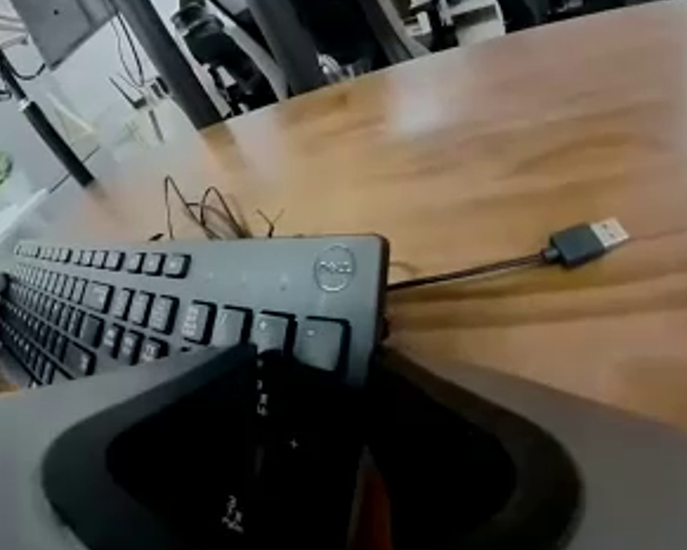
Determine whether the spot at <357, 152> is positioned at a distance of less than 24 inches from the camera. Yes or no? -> Yes.
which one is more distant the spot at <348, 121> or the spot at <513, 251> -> The spot at <348, 121>.
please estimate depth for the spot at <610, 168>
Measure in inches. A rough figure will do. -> ~6 inches.
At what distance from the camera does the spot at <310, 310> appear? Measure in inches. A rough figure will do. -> ~4 inches.
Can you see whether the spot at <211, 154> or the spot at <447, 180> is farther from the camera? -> The spot at <211, 154>.
